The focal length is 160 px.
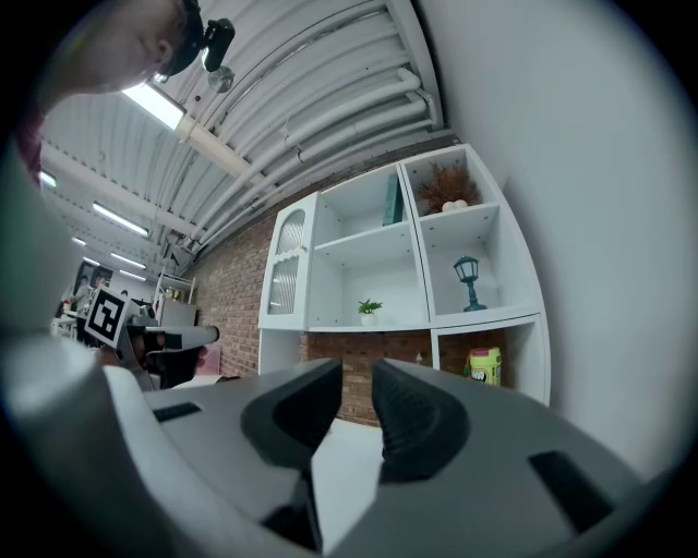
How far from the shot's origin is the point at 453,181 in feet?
1.621

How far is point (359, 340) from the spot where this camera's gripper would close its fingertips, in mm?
728

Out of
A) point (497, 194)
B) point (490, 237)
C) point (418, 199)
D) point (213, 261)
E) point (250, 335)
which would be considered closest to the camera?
point (497, 194)

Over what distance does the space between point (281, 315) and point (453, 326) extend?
0.589m

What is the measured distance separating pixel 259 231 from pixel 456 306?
1879mm

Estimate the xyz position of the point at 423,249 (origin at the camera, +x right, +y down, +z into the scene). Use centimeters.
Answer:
(20.4, -8.3, 45.3)

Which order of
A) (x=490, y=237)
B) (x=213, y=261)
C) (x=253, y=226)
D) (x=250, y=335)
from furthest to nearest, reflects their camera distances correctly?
(x=213, y=261) > (x=253, y=226) > (x=250, y=335) > (x=490, y=237)

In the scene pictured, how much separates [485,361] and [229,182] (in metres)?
2.745

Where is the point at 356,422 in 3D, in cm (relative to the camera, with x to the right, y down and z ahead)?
(1.3, 71.5, 65.8)

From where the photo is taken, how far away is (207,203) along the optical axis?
6.236 feet

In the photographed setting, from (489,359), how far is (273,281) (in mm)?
834

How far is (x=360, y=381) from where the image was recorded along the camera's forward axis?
2.356 feet

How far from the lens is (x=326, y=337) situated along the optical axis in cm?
87.1

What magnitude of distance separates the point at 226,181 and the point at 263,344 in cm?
219.6

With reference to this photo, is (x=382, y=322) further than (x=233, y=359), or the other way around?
(x=233, y=359)

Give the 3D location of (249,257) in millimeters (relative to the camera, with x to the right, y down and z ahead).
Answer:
(-1089, -208, 1551)

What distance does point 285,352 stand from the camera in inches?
29.97

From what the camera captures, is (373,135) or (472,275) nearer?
(472,275)

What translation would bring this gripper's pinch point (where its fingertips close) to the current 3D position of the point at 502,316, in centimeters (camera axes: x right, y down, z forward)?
(36.5, 4.1, 20.5)

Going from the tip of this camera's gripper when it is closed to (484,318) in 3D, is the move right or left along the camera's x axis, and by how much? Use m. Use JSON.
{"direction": "right", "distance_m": 0.324}

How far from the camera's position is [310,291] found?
2.003ft

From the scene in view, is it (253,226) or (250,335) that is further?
(253,226)

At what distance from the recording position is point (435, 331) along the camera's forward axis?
0.379 metres

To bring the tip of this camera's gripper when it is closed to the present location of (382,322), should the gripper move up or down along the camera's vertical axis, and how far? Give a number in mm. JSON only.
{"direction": "down", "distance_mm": 139}

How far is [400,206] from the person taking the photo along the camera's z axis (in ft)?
1.837

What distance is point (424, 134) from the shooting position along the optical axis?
1.026m

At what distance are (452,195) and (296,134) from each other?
115.5 centimetres
